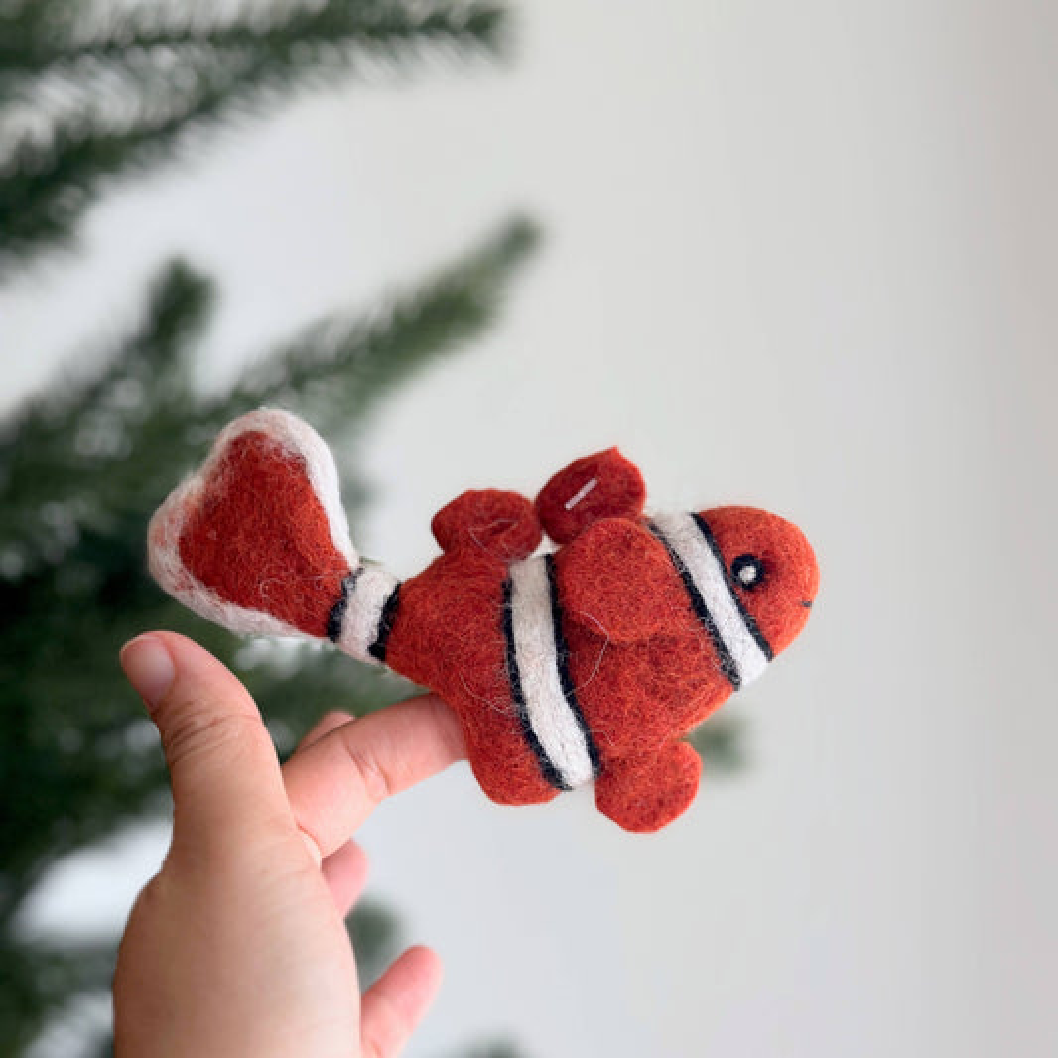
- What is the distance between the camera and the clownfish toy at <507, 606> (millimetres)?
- approx. 297 mm
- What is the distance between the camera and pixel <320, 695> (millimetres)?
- approx. 369 mm
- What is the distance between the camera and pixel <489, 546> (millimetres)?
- approx. 308 mm
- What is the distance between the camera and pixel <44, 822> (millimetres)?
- approx. 328 mm
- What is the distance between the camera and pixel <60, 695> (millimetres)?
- approx. 318 mm
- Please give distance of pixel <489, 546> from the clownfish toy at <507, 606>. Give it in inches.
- approx. 0.6 in
